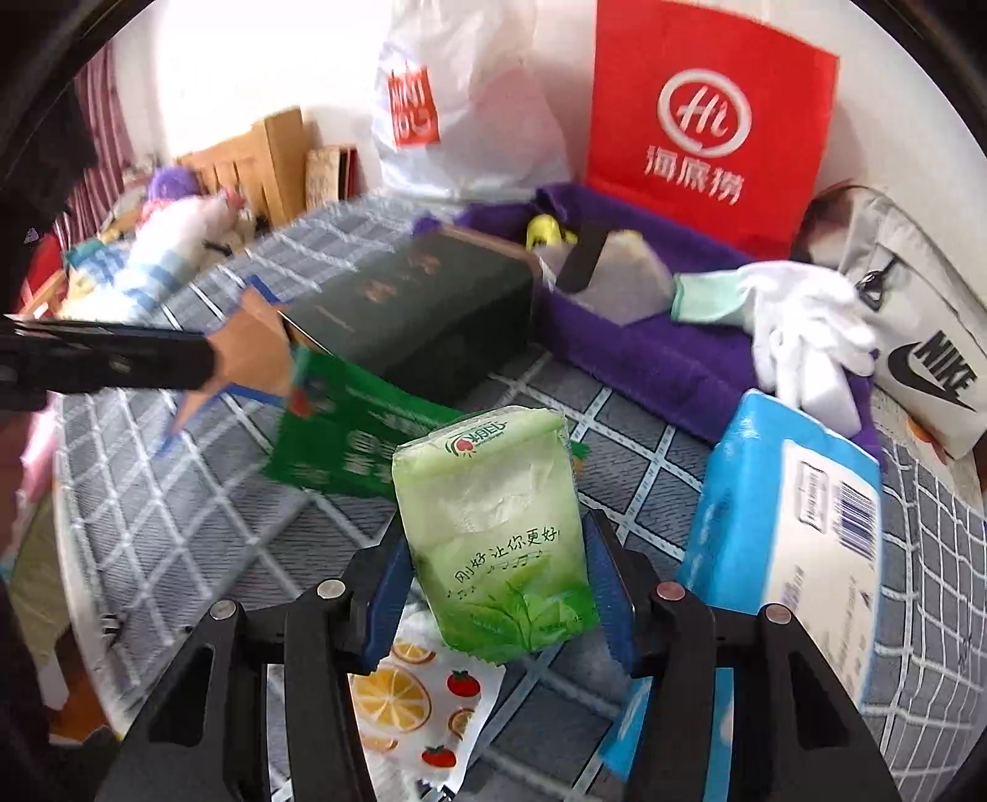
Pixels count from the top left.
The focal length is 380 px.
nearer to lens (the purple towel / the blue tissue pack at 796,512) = the blue tissue pack
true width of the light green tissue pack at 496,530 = 4.8 cm
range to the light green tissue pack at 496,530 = 9.8 cm
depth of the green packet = 12.6 cm
